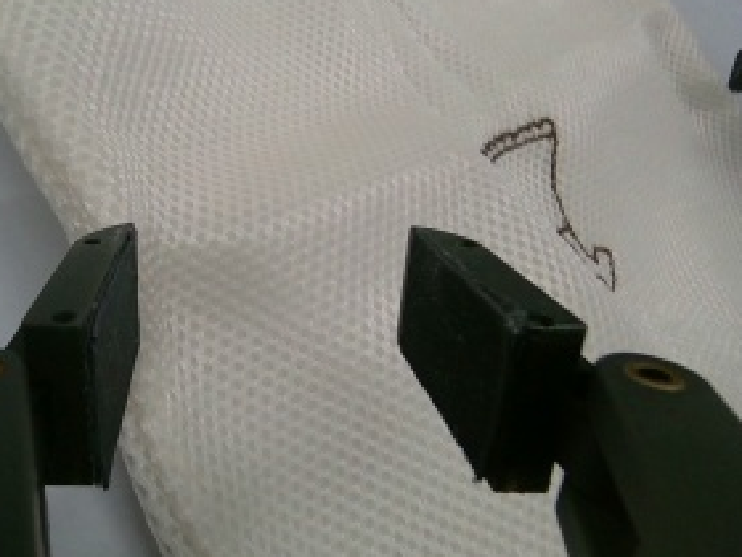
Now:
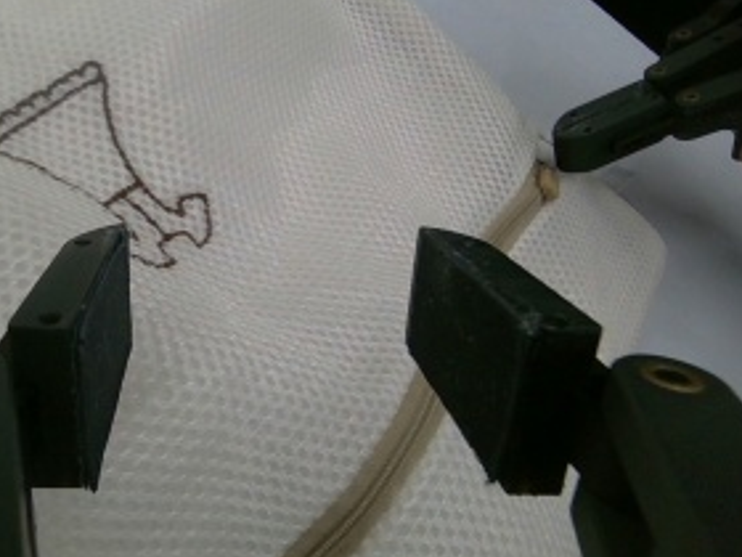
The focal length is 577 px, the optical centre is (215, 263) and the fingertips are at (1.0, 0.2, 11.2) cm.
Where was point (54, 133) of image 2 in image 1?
[518, 169]
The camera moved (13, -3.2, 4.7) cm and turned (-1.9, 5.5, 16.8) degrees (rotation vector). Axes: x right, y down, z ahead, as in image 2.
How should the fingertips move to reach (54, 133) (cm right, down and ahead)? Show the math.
Same point in image 1: (518, 169)
Lens distortion: small
Without the rotation = (518, 169) rotated by (1.9, -5.5, -16.8) degrees = (413, 81)
Shift in x = 413 - 54 = 359 px
Pixels from centre = 413 - 215 = 198 px
Depth = (focal length * move right - pixels from centre * move ahead) / shift = (577 * 13 - 198 * 4.7) / 359 = (7501 - 930.6) / 359 = 6570.4 / 359 = 18.3 cm
Right of the camera = (x - centre x) * depth / focal length = (54 - 215) * 18.3 / 577 = -5.1 cm
Down from the camera = (y - centre y) * depth / focal length = (133 - 263) * 18.3 / 577 = -4.1 cm
From the fingertips = (right, down, depth) - fingertips = (-5.1, -4.1, 18.3) - (1.0, 0.2, 11.2) = (-6.1, -4.3, 7.1) cm
Between the fingers? no
